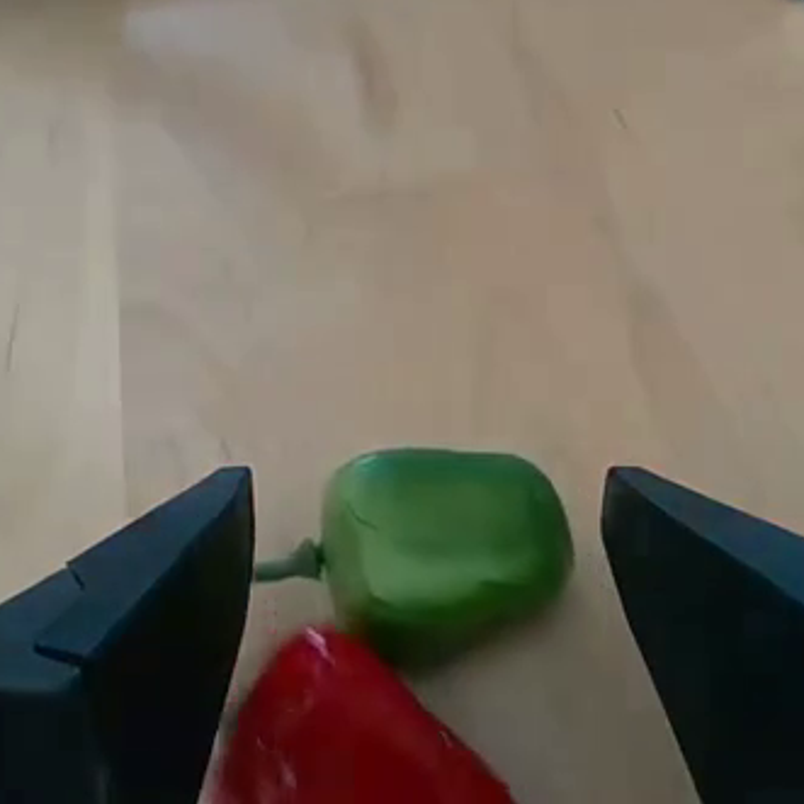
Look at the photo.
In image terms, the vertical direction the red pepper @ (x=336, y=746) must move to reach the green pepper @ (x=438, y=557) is up.
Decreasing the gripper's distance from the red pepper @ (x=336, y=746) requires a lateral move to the left.
